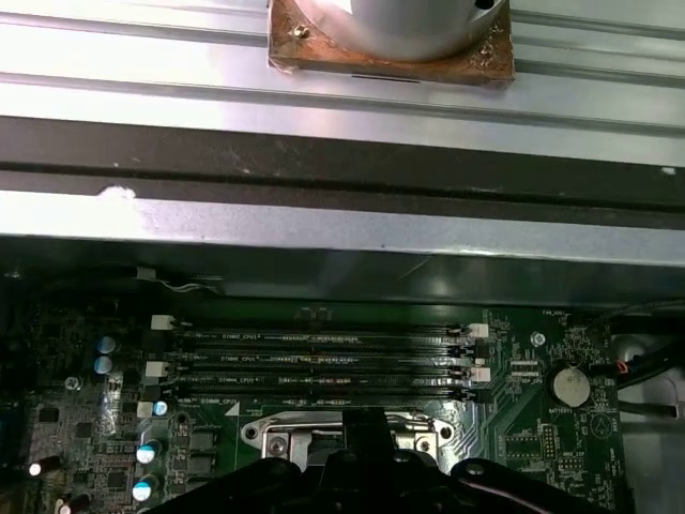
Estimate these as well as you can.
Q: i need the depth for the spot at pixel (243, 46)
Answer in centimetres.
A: Estimated at 26.2 cm.
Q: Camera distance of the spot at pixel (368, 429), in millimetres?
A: The camera is 131 mm from the spot at pixel (368, 429).
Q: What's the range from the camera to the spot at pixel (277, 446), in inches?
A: I'd estimate 7.6 in.
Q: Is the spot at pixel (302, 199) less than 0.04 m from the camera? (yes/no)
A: No
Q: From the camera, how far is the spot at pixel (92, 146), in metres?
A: Around 0.064 m.
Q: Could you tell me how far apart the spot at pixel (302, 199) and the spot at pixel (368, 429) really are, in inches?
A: Around 3.5 in, point to point.
